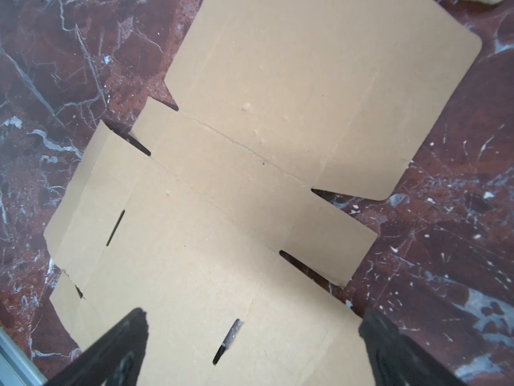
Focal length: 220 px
Question: Compute the distance between the fingertips and the cardboard at [312, 90]. (Unit: inches)
Answer: About 6.4 inches.

